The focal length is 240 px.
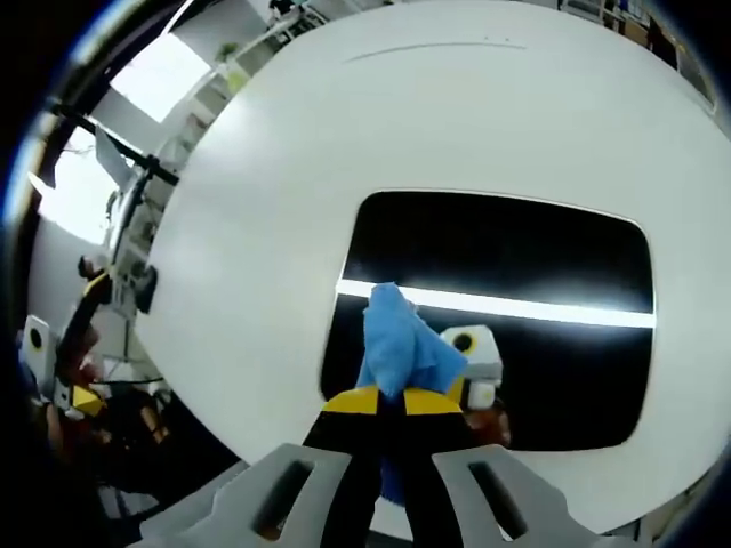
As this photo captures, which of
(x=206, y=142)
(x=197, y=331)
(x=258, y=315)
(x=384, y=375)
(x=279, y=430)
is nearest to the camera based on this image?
(x=384, y=375)

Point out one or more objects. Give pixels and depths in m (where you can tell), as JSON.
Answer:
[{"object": "dark rectangular mirror", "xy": [503, 262]}, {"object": "blue cleaning cloth", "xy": [400, 348], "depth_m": 0.103}, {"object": "white round table", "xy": [274, 195], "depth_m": 0.225}]

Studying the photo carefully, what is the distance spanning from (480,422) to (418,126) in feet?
0.77

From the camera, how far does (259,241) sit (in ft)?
0.70

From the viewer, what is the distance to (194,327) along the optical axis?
226mm

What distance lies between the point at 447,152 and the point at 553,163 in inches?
3.48

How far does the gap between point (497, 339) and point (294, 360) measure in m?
0.14

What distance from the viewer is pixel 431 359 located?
0.10 meters

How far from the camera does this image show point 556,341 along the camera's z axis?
10.7cm

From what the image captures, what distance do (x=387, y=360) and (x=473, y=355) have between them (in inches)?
1.92

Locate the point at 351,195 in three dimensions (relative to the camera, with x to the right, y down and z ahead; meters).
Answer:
(-0.023, -0.068, 0.187)

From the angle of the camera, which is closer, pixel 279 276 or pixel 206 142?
pixel 279 276

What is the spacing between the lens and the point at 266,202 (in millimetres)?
226

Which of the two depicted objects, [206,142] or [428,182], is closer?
[428,182]

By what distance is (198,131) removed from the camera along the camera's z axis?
2829 mm

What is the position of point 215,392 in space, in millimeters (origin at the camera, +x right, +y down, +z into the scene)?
(-172, 119, 189)

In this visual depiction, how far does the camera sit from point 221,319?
208mm

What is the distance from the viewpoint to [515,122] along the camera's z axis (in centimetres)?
15.5
